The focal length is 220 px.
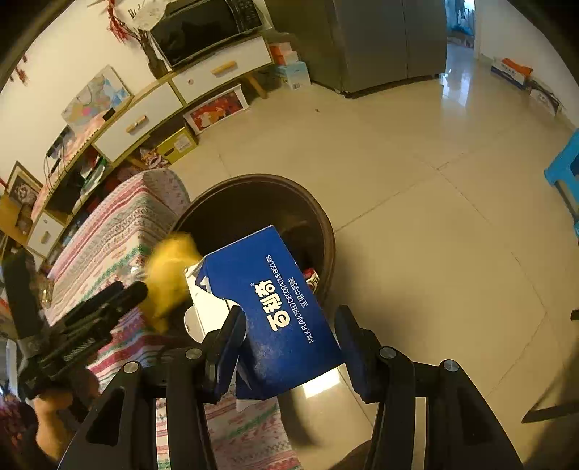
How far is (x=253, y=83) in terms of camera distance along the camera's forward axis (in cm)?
88.4

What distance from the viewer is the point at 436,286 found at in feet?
1.445

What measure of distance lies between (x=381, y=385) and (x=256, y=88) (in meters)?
1.261

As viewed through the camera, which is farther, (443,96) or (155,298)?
(443,96)

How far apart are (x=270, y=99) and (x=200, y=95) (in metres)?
0.368

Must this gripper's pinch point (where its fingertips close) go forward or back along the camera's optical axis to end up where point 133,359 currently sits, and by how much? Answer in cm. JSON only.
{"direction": "forward", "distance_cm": 8.2}

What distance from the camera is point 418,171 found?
0.579 metres

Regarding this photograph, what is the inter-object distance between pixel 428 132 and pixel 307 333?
89.7 cm

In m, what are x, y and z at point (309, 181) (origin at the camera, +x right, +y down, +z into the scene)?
(0.059, -0.222, 0.656)

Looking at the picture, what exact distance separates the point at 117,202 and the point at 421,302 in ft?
2.332

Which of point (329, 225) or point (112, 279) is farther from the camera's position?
point (112, 279)

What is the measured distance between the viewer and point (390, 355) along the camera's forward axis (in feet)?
0.240

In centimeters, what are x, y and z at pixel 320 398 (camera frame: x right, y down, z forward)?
(6.4, 31.4, 40.9)

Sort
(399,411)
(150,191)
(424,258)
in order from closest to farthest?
(399,411) → (150,191) → (424,258)

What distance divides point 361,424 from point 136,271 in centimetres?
51.8

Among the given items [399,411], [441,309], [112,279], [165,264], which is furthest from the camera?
[441,309]

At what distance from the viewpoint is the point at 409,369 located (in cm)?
6.4

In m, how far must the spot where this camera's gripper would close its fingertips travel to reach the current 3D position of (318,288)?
0.098

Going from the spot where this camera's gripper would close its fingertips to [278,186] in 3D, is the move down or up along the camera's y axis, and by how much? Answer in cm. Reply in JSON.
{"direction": "up", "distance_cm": 13.1}

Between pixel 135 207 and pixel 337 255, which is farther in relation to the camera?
pixel 337 255

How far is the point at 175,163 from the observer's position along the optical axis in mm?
921

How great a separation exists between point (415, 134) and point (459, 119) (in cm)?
32.3

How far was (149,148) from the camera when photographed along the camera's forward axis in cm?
86.8

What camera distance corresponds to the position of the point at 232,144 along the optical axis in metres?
0.853

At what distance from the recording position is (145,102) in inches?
26.27

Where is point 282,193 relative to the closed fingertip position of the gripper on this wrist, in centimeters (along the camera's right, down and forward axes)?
(-1.3, -12.4, 18.2)

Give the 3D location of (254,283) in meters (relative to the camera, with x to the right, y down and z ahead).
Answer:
(-0.020, 0.016, 0.121)
